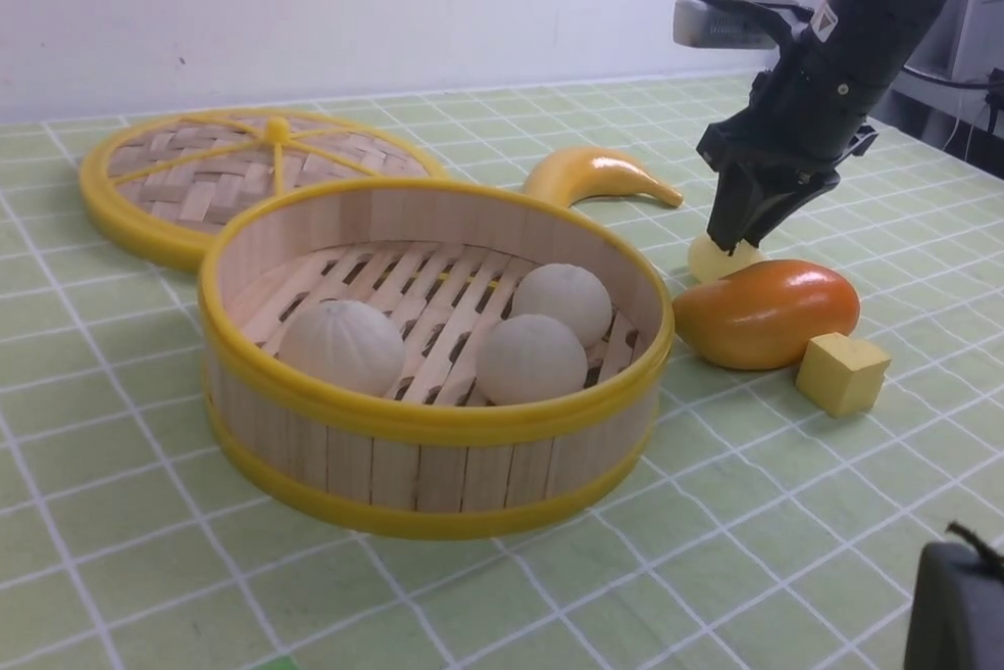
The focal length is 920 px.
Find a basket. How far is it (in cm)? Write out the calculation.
Location: (418, 463)
Edges: (205, 357), (666, 357)
Size in the image = 666 - 205 = 461 px
Real size ≈ 19.9 cm
Depth = focal length * real size / size in the image = 920 * 19.9 / 461 = 39.7 cm
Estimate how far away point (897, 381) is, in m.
0.575
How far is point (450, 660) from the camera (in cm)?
34.4
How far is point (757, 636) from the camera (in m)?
0.382
